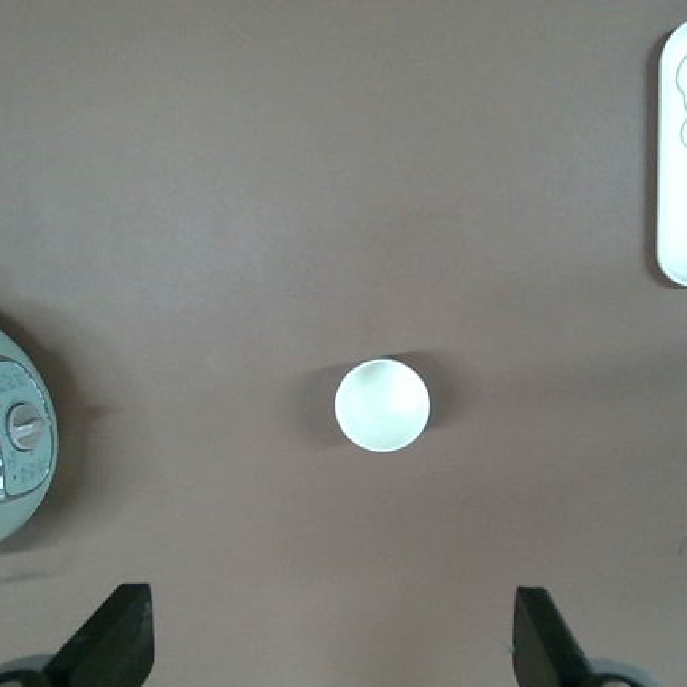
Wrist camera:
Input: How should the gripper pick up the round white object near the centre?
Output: Centre the open jaws over it, lower them on either side, and close them gently around it.
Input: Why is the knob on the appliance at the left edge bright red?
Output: It is not red; it is pale grey.
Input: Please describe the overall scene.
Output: The view looks down on a plain greyish-brown surface with a round white object near the centre. Part of a pale appliance with a knob appears at the left edge, and part of a white object with rounded corners appears at the upper right. Two dark gripper fingers are visible along the bottom edge.
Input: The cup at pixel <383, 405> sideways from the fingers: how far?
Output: right by 2.0 cm
